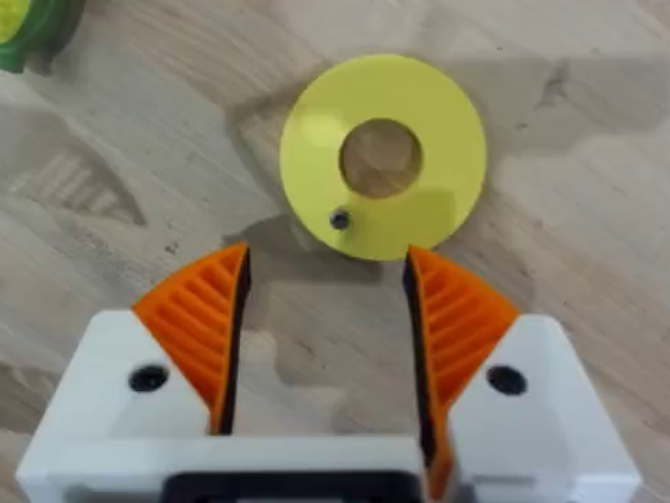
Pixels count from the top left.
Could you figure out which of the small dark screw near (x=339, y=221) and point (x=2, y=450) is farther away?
Point (x=2, y=450)
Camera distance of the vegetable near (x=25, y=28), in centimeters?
Approximately 20.4 cm
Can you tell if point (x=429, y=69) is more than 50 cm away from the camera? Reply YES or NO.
NO
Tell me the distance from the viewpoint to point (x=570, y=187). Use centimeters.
Approximately 23.3 cm
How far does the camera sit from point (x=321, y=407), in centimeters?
Approximately 26.6 cm
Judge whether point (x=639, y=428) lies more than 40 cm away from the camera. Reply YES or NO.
NO
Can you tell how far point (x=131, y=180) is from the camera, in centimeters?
Approximately 24.4 cm
